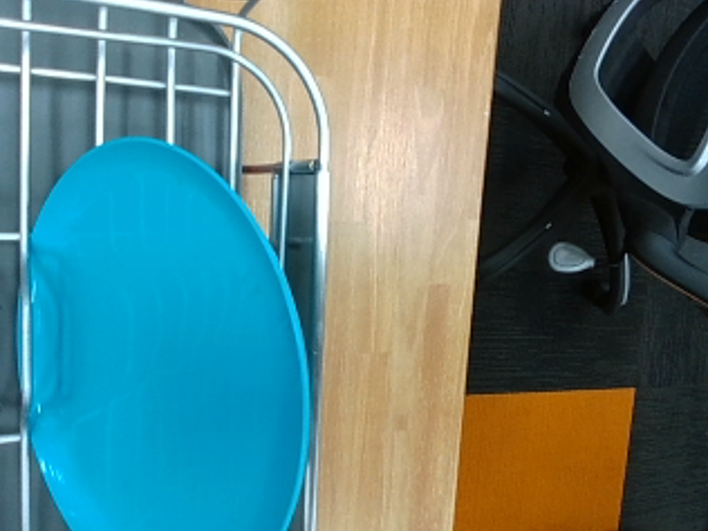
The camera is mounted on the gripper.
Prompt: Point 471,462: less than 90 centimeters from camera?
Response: No

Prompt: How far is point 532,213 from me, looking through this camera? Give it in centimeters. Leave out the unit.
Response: 143.8

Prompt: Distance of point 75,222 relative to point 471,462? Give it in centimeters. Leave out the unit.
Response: 125.0

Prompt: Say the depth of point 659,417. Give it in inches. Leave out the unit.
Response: 64.0

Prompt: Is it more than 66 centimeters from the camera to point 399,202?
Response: No

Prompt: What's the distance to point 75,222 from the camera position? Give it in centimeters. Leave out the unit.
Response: 29.2

